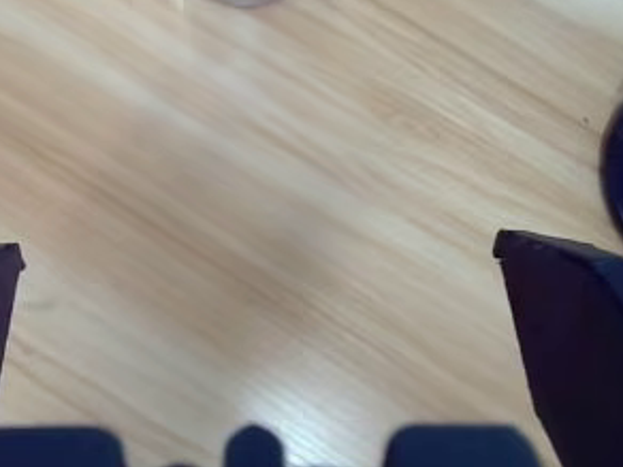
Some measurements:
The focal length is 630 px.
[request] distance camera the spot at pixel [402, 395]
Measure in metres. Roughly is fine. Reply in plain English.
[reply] Relative to the camera, the spot at pixel [402, 395] sits at a depth of 0.28 m.
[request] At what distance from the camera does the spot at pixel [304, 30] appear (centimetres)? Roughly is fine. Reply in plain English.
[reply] In this image, the depth of the spot at pixel [304, 30] is roughly 31 cm.
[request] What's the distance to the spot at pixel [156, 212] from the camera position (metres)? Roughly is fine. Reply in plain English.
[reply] The distance between the lens and the spot at pixel [156, 212] is 0.28 m.
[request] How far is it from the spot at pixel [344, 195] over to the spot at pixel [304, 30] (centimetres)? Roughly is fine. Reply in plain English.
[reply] As the crow flies, the spot at pixel [344, 195] to the spot at pixel [304, 30] is 8 cm.
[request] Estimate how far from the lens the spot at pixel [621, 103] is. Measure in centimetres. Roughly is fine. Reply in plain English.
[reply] The spot at pixel [621, 103] has a depth from the camera of 32 cm.
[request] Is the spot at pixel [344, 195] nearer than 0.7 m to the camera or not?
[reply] yes
